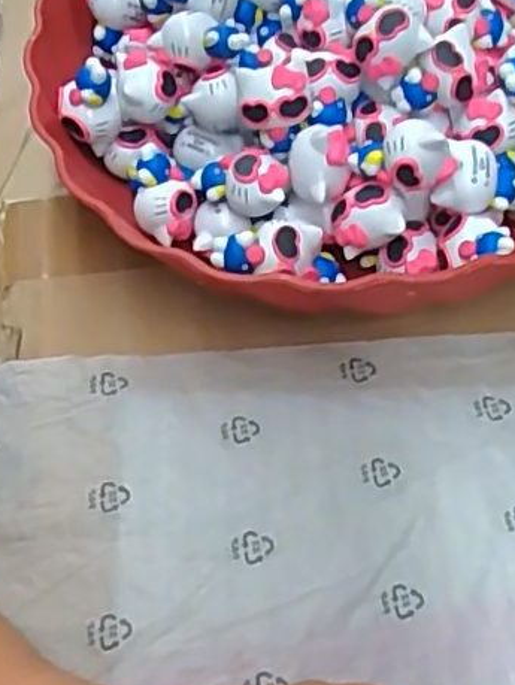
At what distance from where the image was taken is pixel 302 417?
0.914 feet

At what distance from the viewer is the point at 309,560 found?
0.254 metres

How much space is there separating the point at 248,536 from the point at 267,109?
139 millimetres

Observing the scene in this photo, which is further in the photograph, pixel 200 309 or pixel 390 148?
pixel 200 309

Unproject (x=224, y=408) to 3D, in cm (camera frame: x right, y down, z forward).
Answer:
(-1.1, 2.1, 27.9)

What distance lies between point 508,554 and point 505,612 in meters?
0.017

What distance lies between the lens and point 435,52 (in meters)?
0.290

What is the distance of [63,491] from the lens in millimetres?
262

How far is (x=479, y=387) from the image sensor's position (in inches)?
11.28

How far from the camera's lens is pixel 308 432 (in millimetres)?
275

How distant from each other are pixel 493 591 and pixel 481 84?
0.170 metres

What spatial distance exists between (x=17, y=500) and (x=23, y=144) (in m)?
0.154

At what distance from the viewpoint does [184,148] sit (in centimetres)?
32.1

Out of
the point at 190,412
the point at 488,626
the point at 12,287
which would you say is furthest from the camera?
the point at 12,287

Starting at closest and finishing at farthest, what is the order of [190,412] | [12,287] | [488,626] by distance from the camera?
[488,626] < [190,412] < [12,287]

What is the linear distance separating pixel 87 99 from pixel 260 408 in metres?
0.125

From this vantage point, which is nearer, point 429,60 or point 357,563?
point 357,563

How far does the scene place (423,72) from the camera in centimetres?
29.1

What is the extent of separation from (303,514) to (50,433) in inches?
3.28

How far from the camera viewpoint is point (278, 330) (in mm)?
298

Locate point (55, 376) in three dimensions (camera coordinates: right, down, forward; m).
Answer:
(-0.066, 0.011, 0.279)

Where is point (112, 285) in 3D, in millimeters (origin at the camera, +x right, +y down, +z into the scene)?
(-53, -21, 309)
